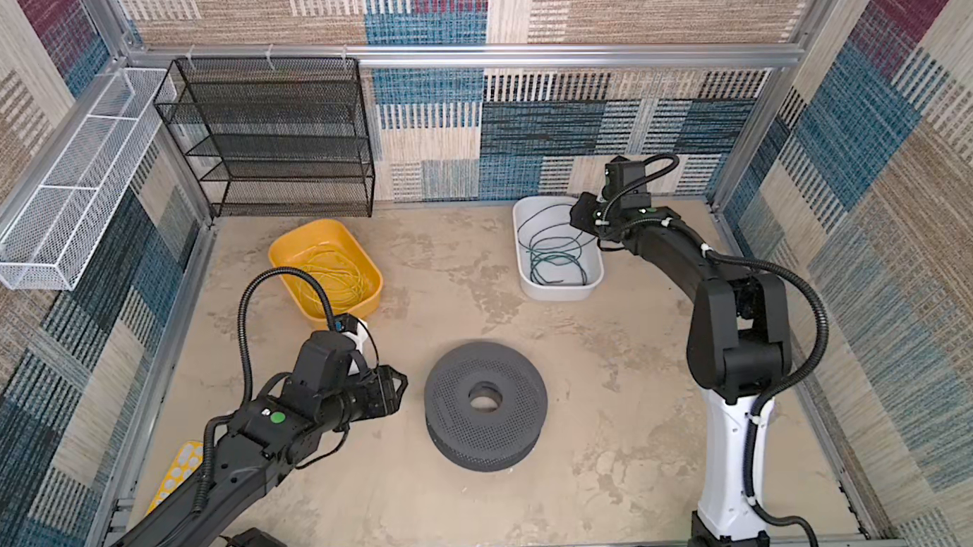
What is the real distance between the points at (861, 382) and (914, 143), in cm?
37.6
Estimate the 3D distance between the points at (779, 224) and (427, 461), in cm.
82.7
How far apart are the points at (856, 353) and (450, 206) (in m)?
0.814
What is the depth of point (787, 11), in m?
0.948
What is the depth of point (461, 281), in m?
1.097
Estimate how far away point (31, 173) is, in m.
0.730
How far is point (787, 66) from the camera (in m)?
0.996
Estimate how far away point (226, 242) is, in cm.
118.3
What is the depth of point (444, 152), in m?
1.175
